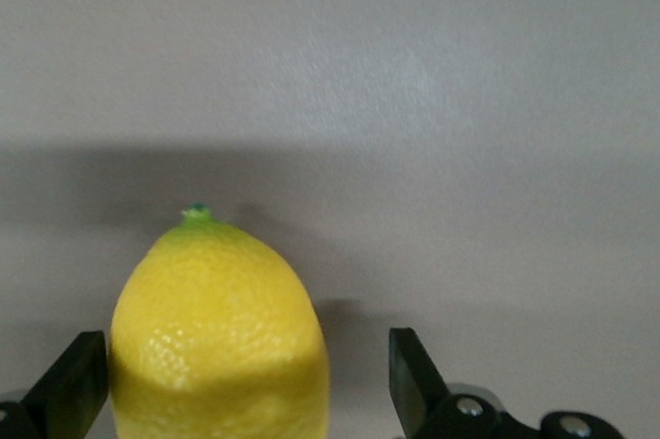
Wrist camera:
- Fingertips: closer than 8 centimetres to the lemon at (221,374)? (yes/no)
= yes
